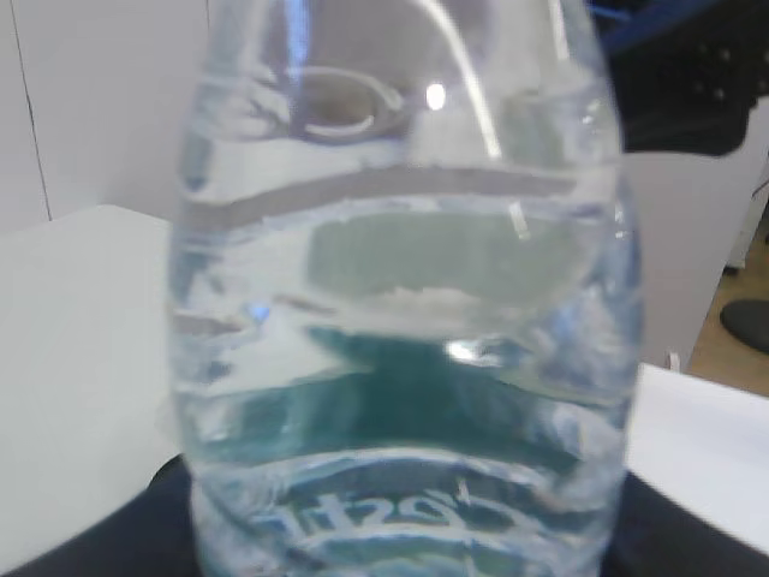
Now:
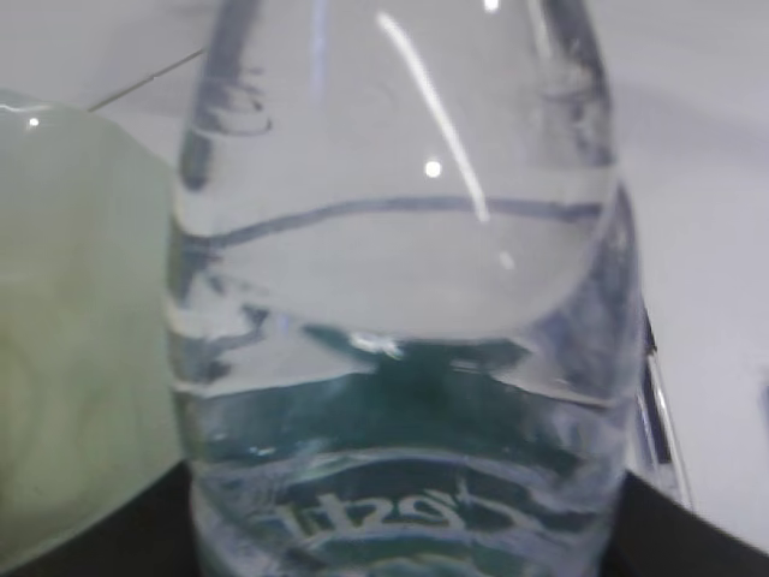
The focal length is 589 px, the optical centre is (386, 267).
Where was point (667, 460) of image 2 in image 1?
out of view
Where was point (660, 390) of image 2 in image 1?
out of view
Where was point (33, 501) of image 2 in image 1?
out of view
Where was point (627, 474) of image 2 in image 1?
on the gripper
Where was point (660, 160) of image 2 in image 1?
out of view
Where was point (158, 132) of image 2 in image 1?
out of view
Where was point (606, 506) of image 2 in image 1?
on the gripper
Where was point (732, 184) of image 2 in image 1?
out of view
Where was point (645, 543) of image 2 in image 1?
on the gripper
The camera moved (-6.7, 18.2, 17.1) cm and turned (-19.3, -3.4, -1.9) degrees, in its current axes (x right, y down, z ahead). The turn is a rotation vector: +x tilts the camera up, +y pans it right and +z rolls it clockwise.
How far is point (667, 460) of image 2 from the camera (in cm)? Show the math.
Match in image 1: out of view, so can't triangulate
Estimated depth ≈ 18.6 cm
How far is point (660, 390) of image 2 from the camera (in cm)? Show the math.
Match in image 1: out of view, so can't triangulate
Estimated depth ≈ 20.5 cm
